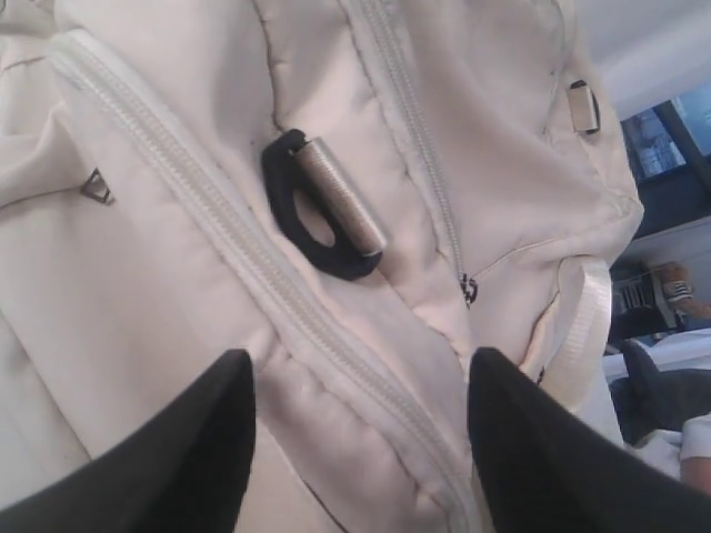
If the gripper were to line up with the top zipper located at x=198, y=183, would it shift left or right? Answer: left
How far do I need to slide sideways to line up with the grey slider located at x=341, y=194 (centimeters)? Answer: 0.6 centimeters to the left
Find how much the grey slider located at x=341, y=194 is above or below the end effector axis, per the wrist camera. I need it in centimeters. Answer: 2.6 centimeters up
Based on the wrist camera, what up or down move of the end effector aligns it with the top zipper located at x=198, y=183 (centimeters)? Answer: 3.8 centimeters up
